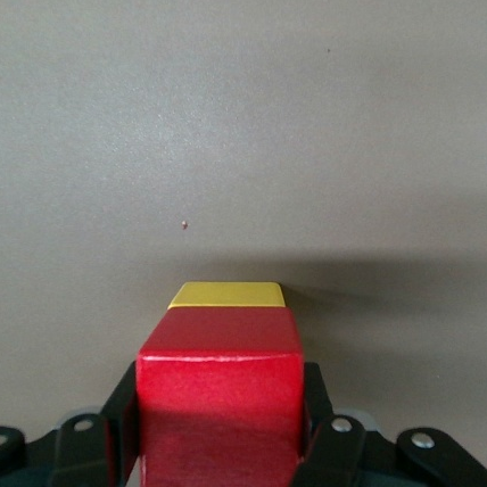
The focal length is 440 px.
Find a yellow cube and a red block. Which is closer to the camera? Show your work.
Yellow cube: at (225, 295), depth ≈ 19.5 cm
Red block: at (221, 390), depth ≈ 12.6 cm
Compare the depths: 12.6 < 19.5
Closer to the camera: red block
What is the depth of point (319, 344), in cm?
23.0
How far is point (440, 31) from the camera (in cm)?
22.0
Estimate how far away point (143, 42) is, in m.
0.220
